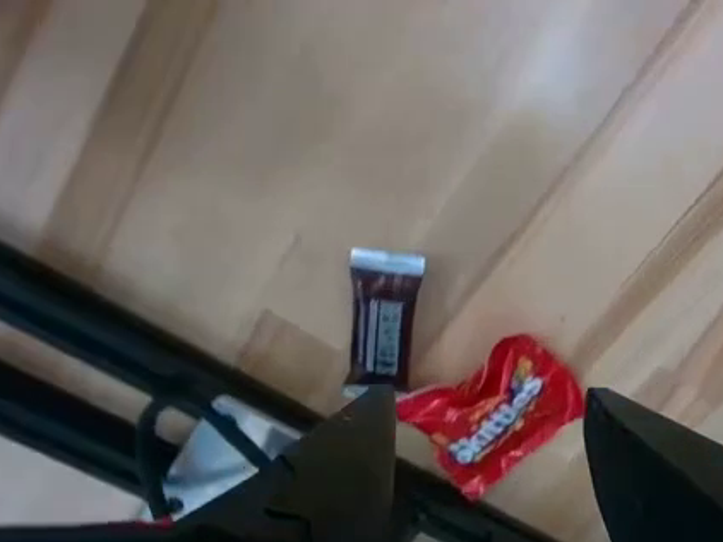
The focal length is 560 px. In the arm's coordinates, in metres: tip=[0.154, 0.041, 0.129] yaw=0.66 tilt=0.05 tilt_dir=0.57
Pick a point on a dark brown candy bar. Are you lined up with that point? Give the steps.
Dark brown candy bar: pixel (386, 273)
Spot straight below the gripper: (450, 246)
Error right in the picture ≈ -0.027 m
Error up in the picture ≈ -0.009 m
Picture right, in the arm's axes = (cos(yaw), sin(yaw)) = (cos(0.66), sin(0.66)) = (0.790, 0.613)
Picture up, in the arm's axes = (-sin(yaw), cos(yaw)) = (-0.613, 0.790)
Move = error right · picture right + error up · picture up = -0.027 · (0.790, 0.613) + (-0.009) · (-0.613, 0.790) = (-0.016, -0.024) m
Goal = tip + move = (0.154, 0.041) + (-0.016, -0.024) = (0.138, 0.017) m
Distance to move = √((-0.016)² + (-0.024)²) = 0.029 m
Lined up (within 0.02 m)? 0.029 ≥ 0.02, so no
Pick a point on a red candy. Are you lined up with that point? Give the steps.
Red candy: pixel (489, 419)
Spot straight below the gripper: (450, 246)
Error right in the picture ≈ 0.018 m
Error up in the picture ≈ -0.077 m
Picture right, in the arm's axes = (cos(yaw), sin(yaw)) = (cos(0.66), sin(0.66)) = (0.790, 0.613)
Picture up, in the arm's axes = (-sin(yaw), cos(yaw)) = (-0.613, 0.790)
Move = error right · picture right + error up · picture up = 0.018 · (0.790, 0.613) + (-0.077) · (-0.613, 0.790) = (0.061, -0.050) m
Goal = tip + move = (0.154, 0.041) + (0.061, -0.050) = (0.215, -0.009) m
Distance to move = √(0.061² + (-0.050)²) = 0.079 m
Lined up (within 0.02 m)? 0.079 ≥ 0.02, so no
